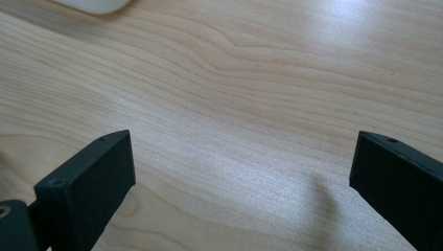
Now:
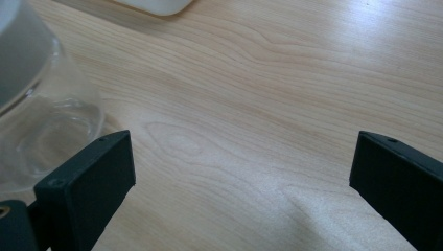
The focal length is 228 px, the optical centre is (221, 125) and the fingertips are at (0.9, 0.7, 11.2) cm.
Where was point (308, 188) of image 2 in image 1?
out of view
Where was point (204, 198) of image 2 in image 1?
out of view
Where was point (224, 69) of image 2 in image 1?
[174, 85]
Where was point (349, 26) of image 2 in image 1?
[331, 21]
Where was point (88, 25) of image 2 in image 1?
[1, 28]
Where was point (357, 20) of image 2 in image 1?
[340, 12]
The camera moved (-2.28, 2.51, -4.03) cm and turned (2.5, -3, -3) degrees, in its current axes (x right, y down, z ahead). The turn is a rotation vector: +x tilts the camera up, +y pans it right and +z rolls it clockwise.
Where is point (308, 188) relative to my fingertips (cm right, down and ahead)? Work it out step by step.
Match in image 1: out of view, so can't triangulate
Depth ≈ 13.1 cm
Right of the camera = (x - centre x) * depth / focal length = (308 - 221) * 13.1 / 228 = 5.0 cm
Down from the camera = (y - centre y) * depth / focal length = (188 - 125) * 13.1 / 228 = 3.6 cm
From the fingertips = (right, down, depth) - fingertips = (5.0, 3.6, 13.1) - (0.9, 0.7, 11.2) = (4.1, 2.9, 1.9) cm
Between the fingers? no
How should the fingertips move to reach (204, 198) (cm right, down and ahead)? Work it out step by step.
Match in image 1: out of view, so can't triangulate
Depth ≈ 13.1 cm
Right of the camera = (x - centre x) * depth / focal length = (204 - 221) * 13.1 / 228 = -1.0 cm
Down from the camera = (y - centre y) * depth / focal length = (198 - 125) * 13.1 / 228 = 4.2 cm
From the fingertips = (right, down, depth) - fingertips = (-1.0, 4.2, 13.1) - (0.9, 0.7, 11.2) = (-1.9, 3.5, 1.9) cm
Between the fingers? no
